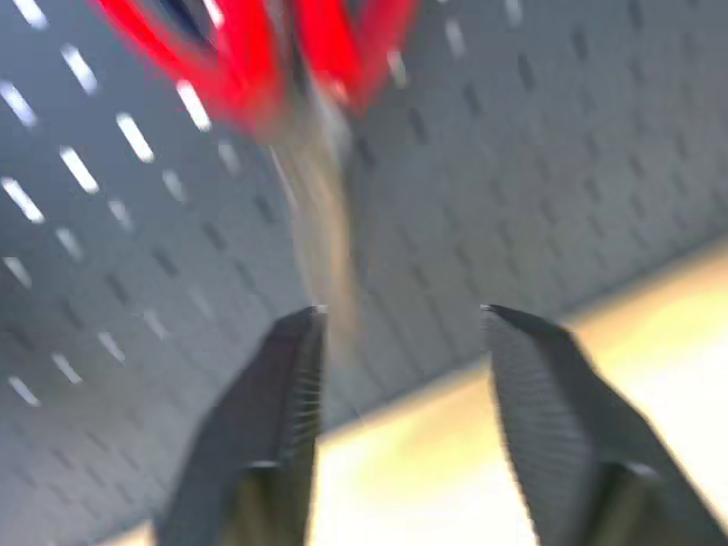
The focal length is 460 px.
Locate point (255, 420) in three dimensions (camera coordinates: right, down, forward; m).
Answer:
(-0.015, 0.020, 0.062)

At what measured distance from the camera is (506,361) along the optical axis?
86 mm

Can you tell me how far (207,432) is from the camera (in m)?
0.061

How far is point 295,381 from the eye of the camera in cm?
6.8

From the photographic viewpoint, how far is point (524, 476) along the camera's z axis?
0.257ft

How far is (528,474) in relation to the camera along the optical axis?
7.6cm

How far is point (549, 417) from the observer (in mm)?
67

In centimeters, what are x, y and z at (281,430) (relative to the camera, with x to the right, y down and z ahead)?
(-1.1, 2.1, 6.0)

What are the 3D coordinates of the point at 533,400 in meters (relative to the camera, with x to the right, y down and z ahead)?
(0.027, 0.021, 0.073)

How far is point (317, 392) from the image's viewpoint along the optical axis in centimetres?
7.6

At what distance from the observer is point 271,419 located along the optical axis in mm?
62

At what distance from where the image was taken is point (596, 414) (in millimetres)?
62
